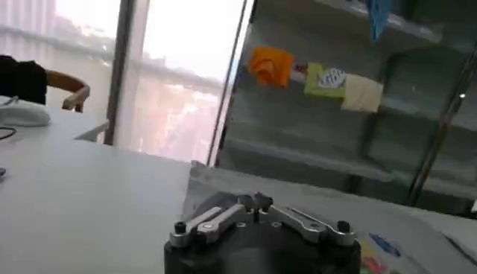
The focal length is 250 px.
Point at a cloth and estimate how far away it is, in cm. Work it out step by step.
Location: (270, 62)
Edge pixels: (249, 61), (290, 70)
Size in pixels = √((290 - 249)² + (70 - 61)²) = 42 px
True size ≈ 18.6 cm
Depth = focal length × true size / size in pixels = 250 × 18.6 / 42 = 110.7 cm
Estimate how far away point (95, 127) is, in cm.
63.8
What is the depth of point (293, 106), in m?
1.509
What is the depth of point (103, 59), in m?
1.582
